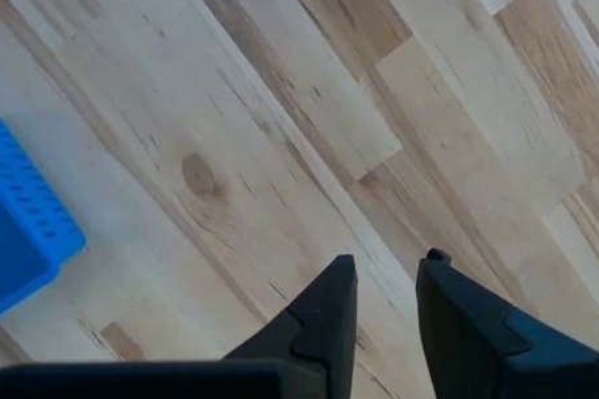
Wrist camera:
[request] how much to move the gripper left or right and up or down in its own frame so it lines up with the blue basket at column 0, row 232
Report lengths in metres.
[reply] left by 0.216 metres / down by 0.050 metres
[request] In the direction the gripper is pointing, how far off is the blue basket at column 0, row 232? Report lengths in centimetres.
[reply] 12.8 centimetres
